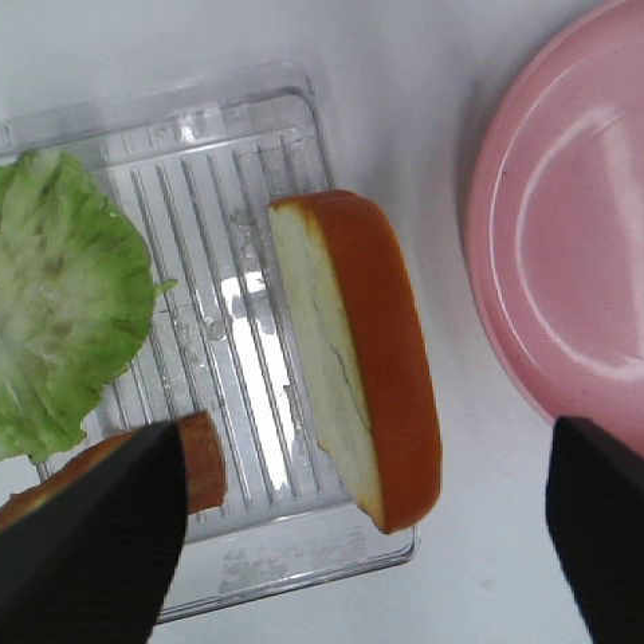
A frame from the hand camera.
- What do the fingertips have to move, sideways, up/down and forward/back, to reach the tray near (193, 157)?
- Travel 7.2 cm to the left, 2.5 cm up and 19.1 cm forward.
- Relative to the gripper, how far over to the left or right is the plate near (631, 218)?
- From here, 12.2 cm to the right.
